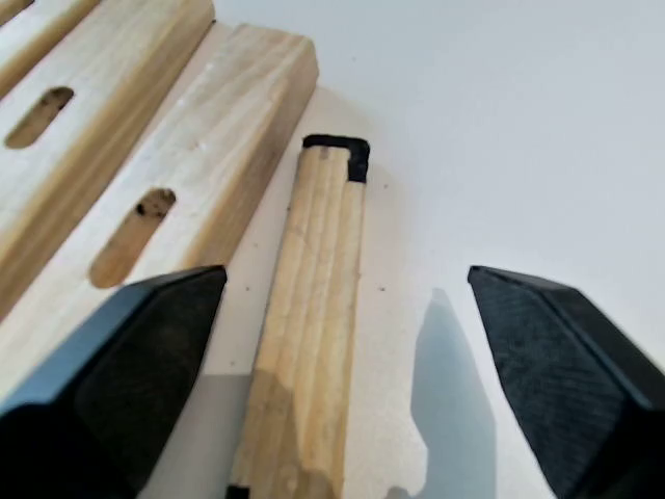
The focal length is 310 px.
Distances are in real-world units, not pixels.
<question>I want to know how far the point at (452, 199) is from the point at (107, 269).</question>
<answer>128mm.</answer>
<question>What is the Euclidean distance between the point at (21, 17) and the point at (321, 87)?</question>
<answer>147mm.</answer>
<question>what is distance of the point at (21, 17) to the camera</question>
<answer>143mm.</answer>
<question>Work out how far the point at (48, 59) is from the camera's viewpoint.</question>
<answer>133mm.</answer>
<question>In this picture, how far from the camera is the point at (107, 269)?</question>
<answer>98mm.</answer>
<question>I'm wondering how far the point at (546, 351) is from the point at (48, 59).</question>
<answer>209mm.</answer>
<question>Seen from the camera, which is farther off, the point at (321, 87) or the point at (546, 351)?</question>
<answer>The point at (321, 87).</answer>
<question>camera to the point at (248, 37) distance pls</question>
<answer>140mm.</answer>
